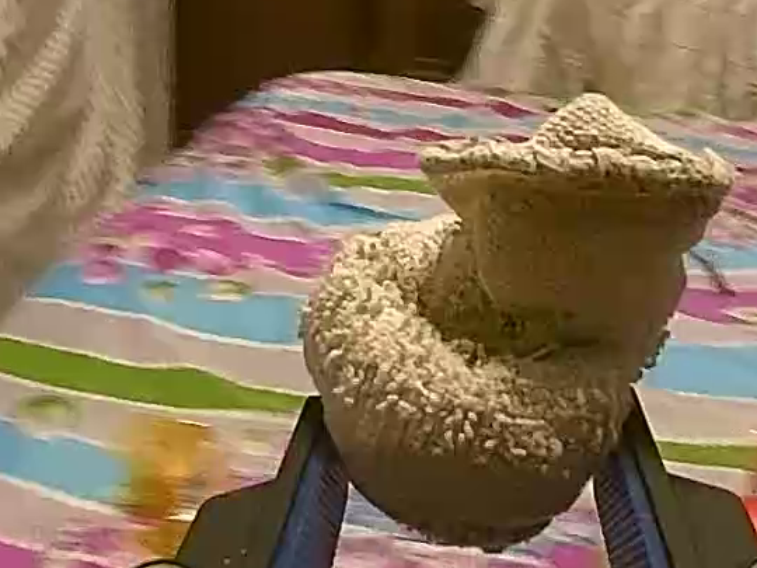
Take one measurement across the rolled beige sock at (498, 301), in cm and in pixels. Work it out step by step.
Physical span ≈ 5.8 cm
Edges: (385, 515), (605, 100)
Apparent span = √((605 − 385)² + (515 − 100)²) = 470 px
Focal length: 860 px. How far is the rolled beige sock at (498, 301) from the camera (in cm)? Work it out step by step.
Depth = focal length × physical span / apparent span = 860 × 5.8 / 470 = 10.6 cm
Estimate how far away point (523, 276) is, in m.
0.103
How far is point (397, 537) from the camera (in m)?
0.395
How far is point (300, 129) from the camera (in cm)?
104.0
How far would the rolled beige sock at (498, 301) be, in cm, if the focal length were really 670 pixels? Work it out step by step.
Depth = focal length × physical span / apparent span = 670 × 5.8 / 470 = 8.3 cm
